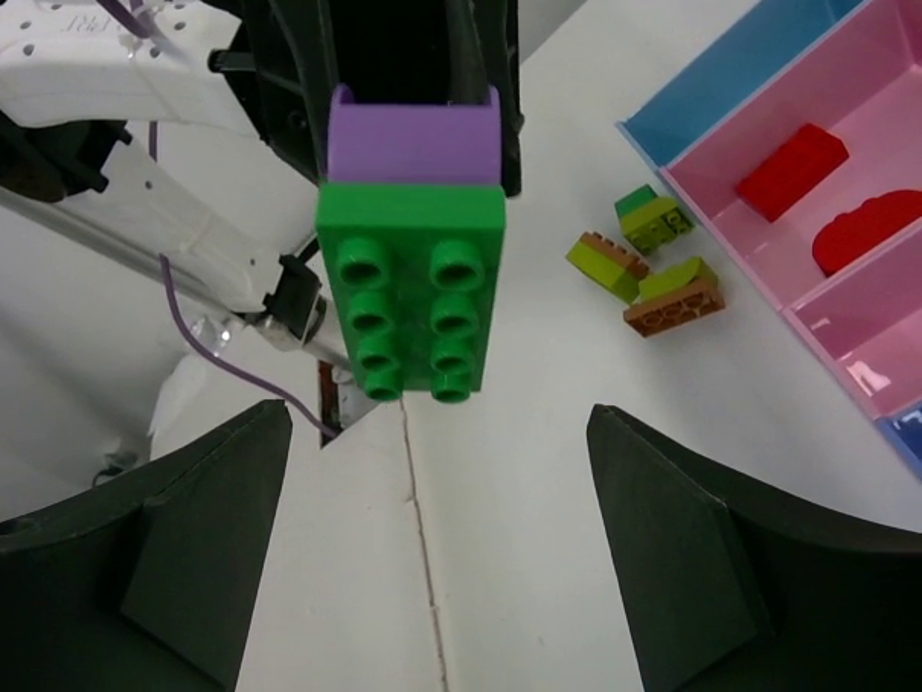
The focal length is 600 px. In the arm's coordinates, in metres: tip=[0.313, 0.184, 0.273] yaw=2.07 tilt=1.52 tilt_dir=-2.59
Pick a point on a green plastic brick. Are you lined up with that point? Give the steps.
Green plastic brick: at (413, 288)
Where the gripper would land if lowered straight down: (434, 420)
Error right in the image ≈ 0.032 m, after correcting for the viewing angle (in raw pixels, the point is left of the landing spot)
Error up in the image ≈ 0.000 m
Image right, in the arm's axes = (cos(yaw), sin(yaw)) = (cos(2.07), sin(2.07)) = (-0.479, 0.878)
Image up, in the arm's axes = (-sin(yaw), cos(yaw)) = (-0.878, -0.479)
Move = error right × image right + error up × image up = 0.032 × (-0.479, 0.878) + 0.000 × (-0.878, -0.479) = (-0.015, 0.028) m
Target = tip + move = (0.313, 0.184) + (-0.015, 0.028) = (0.298, 0.212) m
Distance to move = √((-0.015)² + 0.028²) = 0.032 m
Lined up (within 0.02 m)? 0.032 ≥ 0.02, so no
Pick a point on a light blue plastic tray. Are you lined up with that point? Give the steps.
Light blue plastic tray: at (747, 55)
Where the gripper would land if lowered straight down: (434, 420)
Error right in the image ≈ 0.108 m
Error up in the image ≈ 0.360 m
Image right, in the arm's axes = (cos(yaw), sin(yaw)) = (cos(2.07), sin(2.07)) = (-0.479, 0.878)
Image up, in the arm's axes = (-sin(yaw), cos(yaw)) = (-0.878, -0.479)
Move = error right × image right + error up × image up = 0.108 × (-0.479, 0.878) + 0.360 × (-0.878, -0.479) = (-0.368, -0.078) m
Target = tip + move = (0.313, 0.184) + (-0.368, -0.078) = (-0.055, 0.106) m
Distance to move = √((-0.368)² + (-0.078)²) = 0.376 m
Lined up (within 0.02 m)? 0.376 ≥ 0.02, so no
